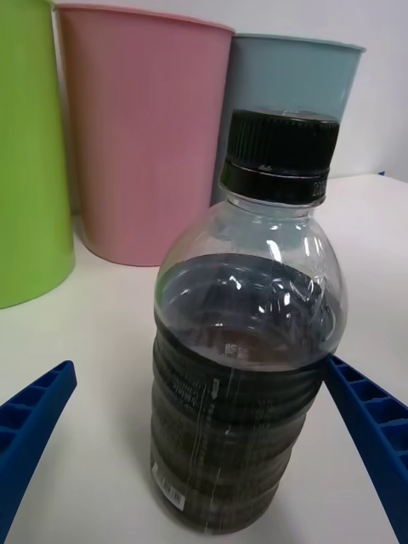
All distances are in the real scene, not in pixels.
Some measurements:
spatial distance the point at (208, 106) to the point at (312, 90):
110 mm
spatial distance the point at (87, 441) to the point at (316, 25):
599 mm
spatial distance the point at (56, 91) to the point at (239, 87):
179 mm
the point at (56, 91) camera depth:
262 mm
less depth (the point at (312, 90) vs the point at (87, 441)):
the point at (87, 441)
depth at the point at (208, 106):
304 mm
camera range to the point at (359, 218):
542 mm
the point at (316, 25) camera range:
488 mm
